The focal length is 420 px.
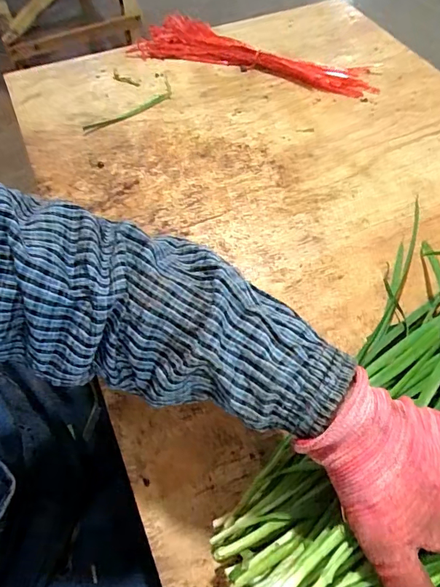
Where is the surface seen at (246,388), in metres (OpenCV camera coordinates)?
(0.016, 0.056, 0.248)

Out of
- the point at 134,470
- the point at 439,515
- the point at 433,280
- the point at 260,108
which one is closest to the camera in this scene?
the point at 439,515

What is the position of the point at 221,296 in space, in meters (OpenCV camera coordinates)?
(0.001, 0.002, 0.251)

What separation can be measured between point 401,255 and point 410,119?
236 millimetres

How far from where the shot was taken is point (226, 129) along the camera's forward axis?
1.830 feet

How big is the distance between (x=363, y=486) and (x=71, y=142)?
0.517 m

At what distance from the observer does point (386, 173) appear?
1.669 ft

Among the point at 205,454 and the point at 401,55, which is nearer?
the point at 205,454

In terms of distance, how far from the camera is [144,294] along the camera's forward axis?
25.5 cm

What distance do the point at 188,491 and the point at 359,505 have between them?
5.88 inches

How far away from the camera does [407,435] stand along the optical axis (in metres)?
0.233

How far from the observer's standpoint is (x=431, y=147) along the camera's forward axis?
0.531 meters

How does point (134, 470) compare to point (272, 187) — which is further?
point (272, 187)

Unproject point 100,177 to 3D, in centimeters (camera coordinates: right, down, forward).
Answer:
(-14.6, -14.2, 51.2)

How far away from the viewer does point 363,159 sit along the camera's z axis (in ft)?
1.718

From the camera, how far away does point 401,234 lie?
1.508ft

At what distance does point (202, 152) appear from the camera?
53.3cm

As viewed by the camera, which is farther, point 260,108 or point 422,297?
point 260,108

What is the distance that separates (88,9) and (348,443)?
2.464m

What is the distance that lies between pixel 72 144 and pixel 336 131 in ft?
1.132

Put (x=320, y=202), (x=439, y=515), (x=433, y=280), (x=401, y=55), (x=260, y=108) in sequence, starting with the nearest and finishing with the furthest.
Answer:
(x=439, y=515), (x=433, y=280), (x=320, y=202), (x=260, y=108), (x=401, y=55)

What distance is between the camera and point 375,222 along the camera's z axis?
1.543 ft

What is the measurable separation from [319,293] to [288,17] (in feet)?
1.649
